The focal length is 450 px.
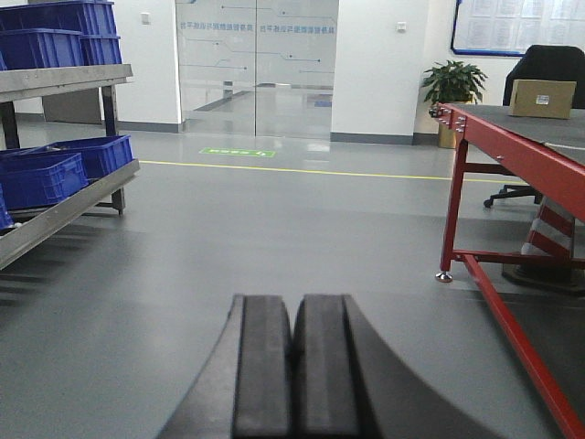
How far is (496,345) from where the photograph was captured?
1.672 meters

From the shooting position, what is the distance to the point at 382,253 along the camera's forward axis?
2380 millimetres

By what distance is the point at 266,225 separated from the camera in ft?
8.922

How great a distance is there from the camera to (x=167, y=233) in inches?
100.58

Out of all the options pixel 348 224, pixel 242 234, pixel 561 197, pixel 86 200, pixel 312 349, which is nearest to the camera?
pixel 312 349

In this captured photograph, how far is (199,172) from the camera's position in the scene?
12.459 ft

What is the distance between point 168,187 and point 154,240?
3.178 ft

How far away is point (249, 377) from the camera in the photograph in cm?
8.7

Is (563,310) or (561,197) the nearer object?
(561,197)

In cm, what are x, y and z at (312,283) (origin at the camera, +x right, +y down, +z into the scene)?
(8.6, 35.4, 207.0)

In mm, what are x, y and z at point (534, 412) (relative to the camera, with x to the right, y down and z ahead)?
(722, 621, 1364)

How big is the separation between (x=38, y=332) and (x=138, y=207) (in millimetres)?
1384

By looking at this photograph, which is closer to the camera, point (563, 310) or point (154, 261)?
point (563, 310)

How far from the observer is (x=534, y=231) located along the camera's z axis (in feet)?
6.830

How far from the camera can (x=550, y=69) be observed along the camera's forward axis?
3048 mm

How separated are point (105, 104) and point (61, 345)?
4.839 feet

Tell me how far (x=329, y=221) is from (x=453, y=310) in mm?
1069

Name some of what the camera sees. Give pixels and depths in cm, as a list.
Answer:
- red-framed table (512, 150): 142.3 cm
- tan cardboard package (542, 97): 191.0 cm
